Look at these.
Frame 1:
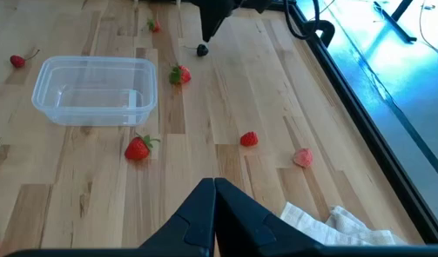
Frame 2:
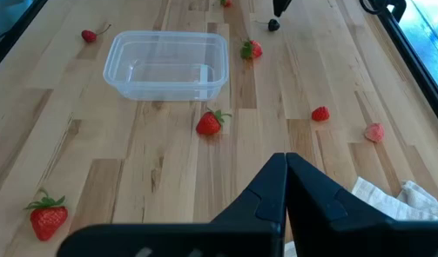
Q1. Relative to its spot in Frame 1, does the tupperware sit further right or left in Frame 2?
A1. right

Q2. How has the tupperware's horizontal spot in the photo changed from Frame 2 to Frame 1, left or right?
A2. left

